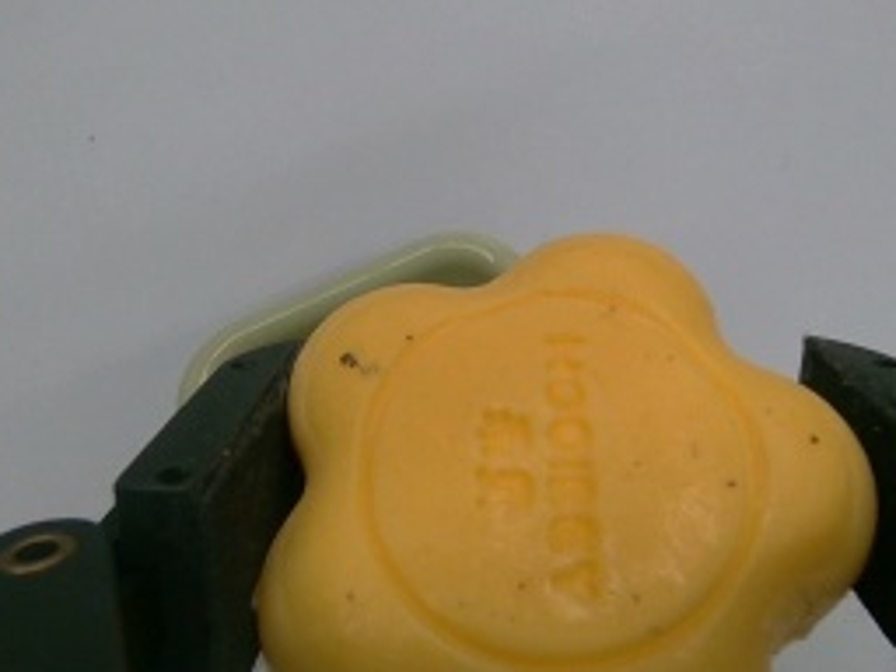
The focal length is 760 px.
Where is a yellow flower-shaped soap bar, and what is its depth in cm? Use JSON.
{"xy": [579, 530], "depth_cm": 6.6}
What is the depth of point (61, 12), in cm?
26.3
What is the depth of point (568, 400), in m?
0.07
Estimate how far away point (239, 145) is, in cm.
23.5
